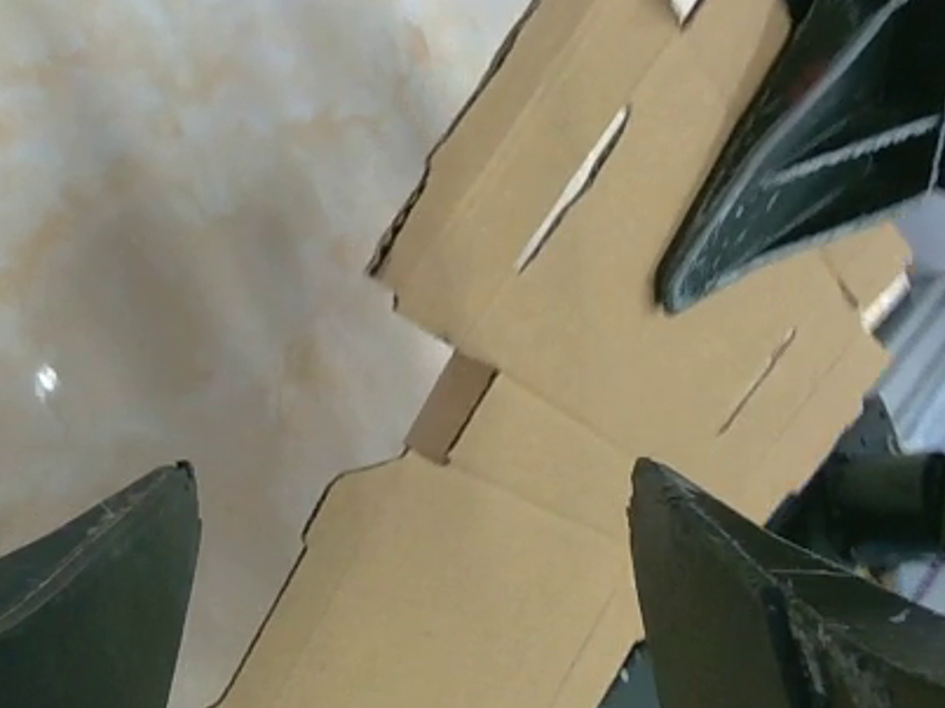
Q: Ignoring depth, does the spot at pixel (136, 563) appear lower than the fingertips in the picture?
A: Yep
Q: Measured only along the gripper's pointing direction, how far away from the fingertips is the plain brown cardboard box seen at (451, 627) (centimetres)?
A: 1.7
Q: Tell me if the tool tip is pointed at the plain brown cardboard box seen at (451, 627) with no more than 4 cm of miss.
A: Nope
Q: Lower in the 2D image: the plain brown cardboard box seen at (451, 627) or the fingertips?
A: The plain brown cardboard box seen at (451, 627)
